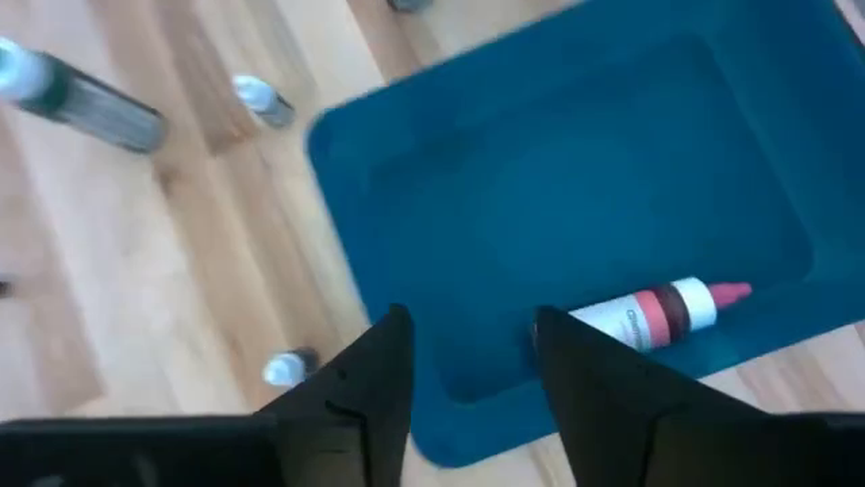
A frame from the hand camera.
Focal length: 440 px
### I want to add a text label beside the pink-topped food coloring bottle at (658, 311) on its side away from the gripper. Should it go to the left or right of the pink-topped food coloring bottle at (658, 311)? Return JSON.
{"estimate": "right"}

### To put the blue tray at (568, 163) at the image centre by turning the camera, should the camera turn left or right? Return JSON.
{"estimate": "right"}

